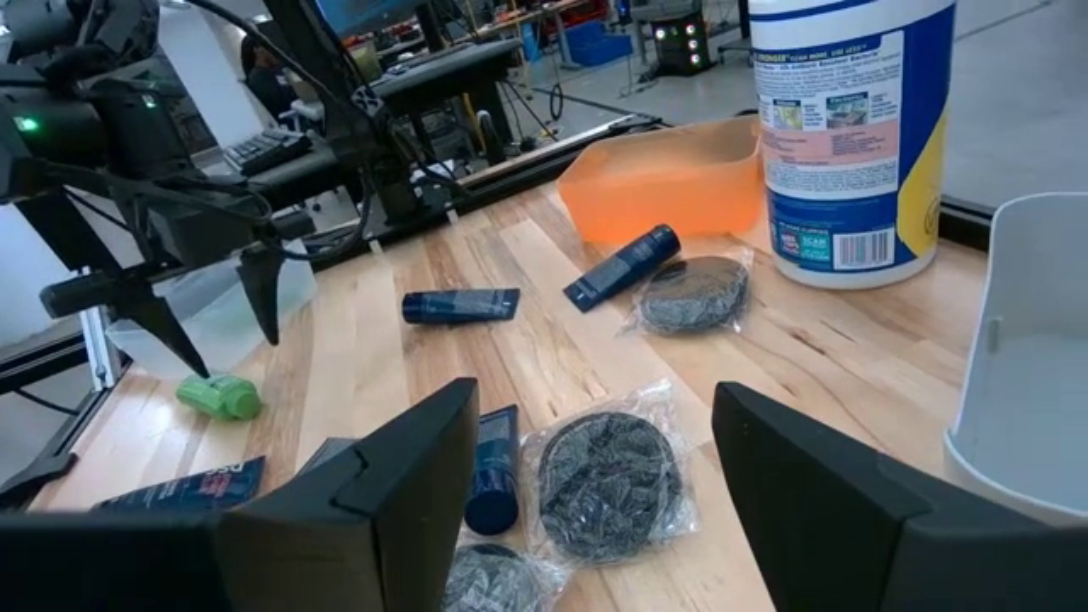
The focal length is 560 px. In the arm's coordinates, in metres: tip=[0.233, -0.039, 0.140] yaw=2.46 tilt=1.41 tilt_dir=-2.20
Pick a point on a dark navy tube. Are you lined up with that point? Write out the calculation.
Dark navy tube: at (636, 260)
Where the gripper would land, going straight down: below the picture
Gap right in the picture ≈ 0.027 m
Gap up in the picture ≈ 0.335 m
Picture right, in the arm's axes = (cos(yaw), sin(yaw)) = (cos(2.46), sin(2.46)) = (-0.777, 0.630)
Picture up, in the arm's axes = (-sin(yaw), cos(yaw)) = (-0.630, -0.777)
Move = gap right * picture right + gap up * picture up = 0.027 * (-0.777, 0.630) + 0.335 * (-0.630, -0.777) = (-0.232, -0.243) m
Goal = tip + move = (0.233, -0.039) + (-0.232, -0.243) = (0.001, -0.282) m
Distance to move = sqrt((-0.232)^2 + (-0.243)^2) = 0.336 m
Lined up (within 0.02 m)? 0.336 >= 0.02, so no
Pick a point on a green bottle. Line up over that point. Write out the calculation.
Green bottle: at (221, 396)
Where the gripper would land, going straight down: below the picture
Gap right in the picture ≈ -0.331 m
Gap up in the picture ≈ 0.273 m
Picture right, in the arm's axes = (cos(yaw), sin(yaw)) = (cos(2.46), sin(2.46)) = (-0.777, 0.630)
Picture up, in the arm's axes = (-sin(yaw), cos(yaw)) = (-0.630, -0.777)
Move = gap right * picture right + gap up * picture up = -0.331 * (-0.777, 0.630) + 0.273 * (-0.630, -0.777) = (0.085, -0.421) m
Goal = tip + move = (0.233, -0.039) + (0.085, -0.421) = (0.318, -0.460) m
Distance to move = sqrt(0.085^2 + (-0.421)^2) = 0.429 m
Lined up already (within 0.02 m)? 0.429 >= 0.02, so no
